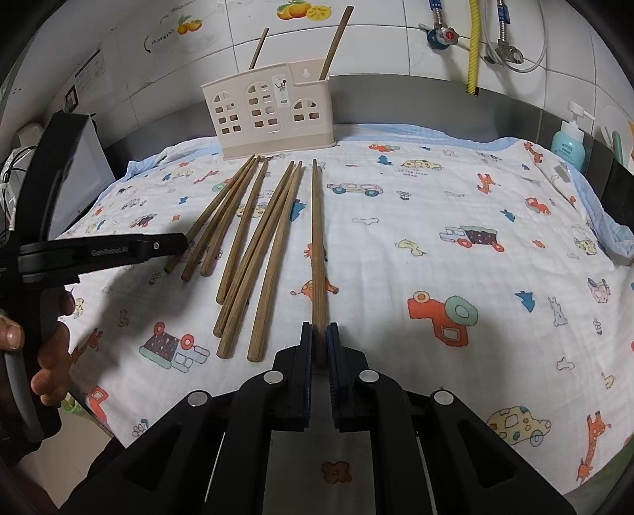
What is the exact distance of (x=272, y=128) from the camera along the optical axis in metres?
0.316

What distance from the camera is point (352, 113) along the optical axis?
0.379m

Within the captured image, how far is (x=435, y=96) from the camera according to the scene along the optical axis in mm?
321

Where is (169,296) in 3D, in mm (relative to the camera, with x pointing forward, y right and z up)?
(163, -113, -20)

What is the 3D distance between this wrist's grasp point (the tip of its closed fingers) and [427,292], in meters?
0.071

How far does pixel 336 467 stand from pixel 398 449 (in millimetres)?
53

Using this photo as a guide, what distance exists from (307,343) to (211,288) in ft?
0.312

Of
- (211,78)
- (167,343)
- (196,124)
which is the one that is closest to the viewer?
(167,343)

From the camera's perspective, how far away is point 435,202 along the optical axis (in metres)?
0.203

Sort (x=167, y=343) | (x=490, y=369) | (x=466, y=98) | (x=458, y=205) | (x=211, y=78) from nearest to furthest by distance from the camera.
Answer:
(x=490, y=369) → (x=167, y=343) → (x=458, y=205) → (x=466, y=98) → (x=211, y=78)

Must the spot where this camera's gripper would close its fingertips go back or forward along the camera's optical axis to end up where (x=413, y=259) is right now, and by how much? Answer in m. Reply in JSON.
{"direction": "forward", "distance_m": 0.029}

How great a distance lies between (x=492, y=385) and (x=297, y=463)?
102 millimetres

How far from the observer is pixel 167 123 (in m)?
0.410

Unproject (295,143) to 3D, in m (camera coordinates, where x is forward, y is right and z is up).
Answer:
(0.332, -0.031, 0.190)

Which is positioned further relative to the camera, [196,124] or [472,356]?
[196,124]

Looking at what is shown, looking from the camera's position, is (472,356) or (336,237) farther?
(336,237)

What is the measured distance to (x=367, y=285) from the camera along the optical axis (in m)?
0.148

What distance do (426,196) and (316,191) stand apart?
10.7cm

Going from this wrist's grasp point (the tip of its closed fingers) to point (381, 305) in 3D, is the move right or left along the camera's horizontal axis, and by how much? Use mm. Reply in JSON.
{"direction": "right", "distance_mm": 37}

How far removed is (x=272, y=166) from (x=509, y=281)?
29.2cm

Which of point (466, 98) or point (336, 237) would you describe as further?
point (466, 98)

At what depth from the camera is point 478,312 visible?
4.77 inches

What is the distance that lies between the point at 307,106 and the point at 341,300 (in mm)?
290

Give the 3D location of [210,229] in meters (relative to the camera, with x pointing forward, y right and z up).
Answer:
(0.206, -0.097, 0.036)

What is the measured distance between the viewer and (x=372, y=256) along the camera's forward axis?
165mm

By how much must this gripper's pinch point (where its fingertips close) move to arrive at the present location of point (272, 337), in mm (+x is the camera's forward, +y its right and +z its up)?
(2, -25, -1)

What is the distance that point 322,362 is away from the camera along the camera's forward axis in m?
0.115
